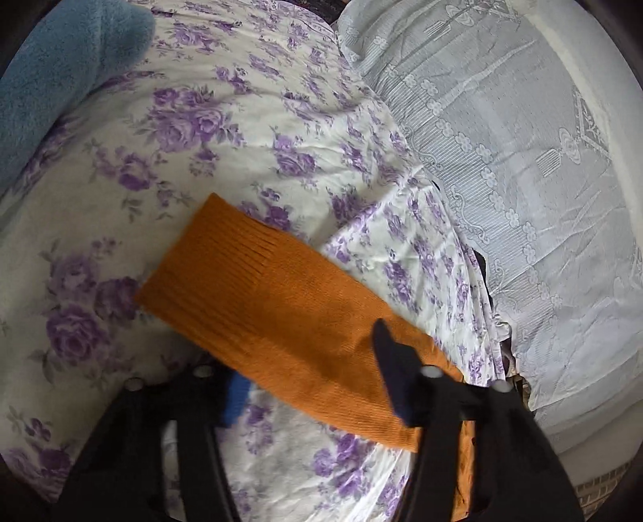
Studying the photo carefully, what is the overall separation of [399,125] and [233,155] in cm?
58.2

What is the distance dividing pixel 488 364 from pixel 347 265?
1.496 feet

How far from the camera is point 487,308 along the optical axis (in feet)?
1.499

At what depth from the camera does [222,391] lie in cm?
7.1

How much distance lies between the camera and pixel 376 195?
0.245m

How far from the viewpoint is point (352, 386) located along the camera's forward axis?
11.3 centimetres

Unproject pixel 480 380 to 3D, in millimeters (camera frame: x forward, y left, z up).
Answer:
(373, -322, -232)

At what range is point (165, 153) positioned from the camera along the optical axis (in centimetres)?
9.6

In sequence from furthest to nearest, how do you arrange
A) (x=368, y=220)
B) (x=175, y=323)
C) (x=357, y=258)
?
1. (x=368, y=220)
2. (x=357, y=258)
3. (x=175, y=323)

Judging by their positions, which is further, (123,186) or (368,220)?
(368,220)

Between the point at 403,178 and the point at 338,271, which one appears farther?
the point at 403,178

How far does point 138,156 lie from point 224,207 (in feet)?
0.170

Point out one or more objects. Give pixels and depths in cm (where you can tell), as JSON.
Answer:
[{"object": "blue fleece blanket", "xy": [60, 72]}, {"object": "white lace cover", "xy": [523, 181]}, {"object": "purple-flowered bedsheet", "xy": [225, 133], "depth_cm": 13.1}]

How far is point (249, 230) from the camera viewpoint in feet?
0.363

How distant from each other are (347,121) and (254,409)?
1.068ft

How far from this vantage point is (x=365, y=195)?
230 millimetres

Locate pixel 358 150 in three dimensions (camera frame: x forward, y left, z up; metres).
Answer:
(0.270, -0.048, 0.135)

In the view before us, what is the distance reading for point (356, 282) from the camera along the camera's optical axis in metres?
0.159
